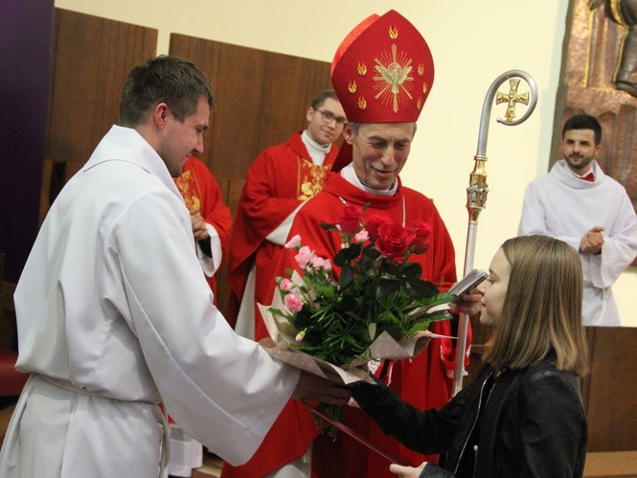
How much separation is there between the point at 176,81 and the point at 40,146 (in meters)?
2.82

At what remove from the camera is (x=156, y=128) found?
2.28 meters

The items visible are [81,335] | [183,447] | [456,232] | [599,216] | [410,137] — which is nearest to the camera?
[81,335]

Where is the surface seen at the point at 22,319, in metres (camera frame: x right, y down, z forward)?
(-0.71, 0.19, 2.20)

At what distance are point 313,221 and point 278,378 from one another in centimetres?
66

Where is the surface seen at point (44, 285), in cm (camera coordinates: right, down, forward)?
(-65, 11, 217)

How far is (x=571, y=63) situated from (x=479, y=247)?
189cm

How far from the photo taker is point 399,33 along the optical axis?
9.78ft

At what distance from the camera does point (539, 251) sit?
2.17 meters

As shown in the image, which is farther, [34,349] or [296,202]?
[296,202]

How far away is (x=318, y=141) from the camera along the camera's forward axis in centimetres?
575

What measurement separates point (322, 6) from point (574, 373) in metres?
6.19

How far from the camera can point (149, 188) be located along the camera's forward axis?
6.83 feet

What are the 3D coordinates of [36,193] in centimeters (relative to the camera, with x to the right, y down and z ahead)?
(-150, -25, 488)

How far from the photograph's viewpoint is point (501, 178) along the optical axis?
8.48 meters

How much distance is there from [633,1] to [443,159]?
7.68 ft

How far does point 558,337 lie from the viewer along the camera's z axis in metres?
2.13

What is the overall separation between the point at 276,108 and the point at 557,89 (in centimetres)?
331

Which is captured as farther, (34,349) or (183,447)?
(183,447)

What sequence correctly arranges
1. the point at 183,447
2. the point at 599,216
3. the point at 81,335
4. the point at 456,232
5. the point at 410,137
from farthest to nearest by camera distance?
the point at 456,232 > the point at 599,216 > the point at 183,447 > the point at 410,137 > the point at 81,335

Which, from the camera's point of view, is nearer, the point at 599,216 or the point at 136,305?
the point at 136,305

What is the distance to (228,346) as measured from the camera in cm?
211

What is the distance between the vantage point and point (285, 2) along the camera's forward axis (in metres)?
7.67
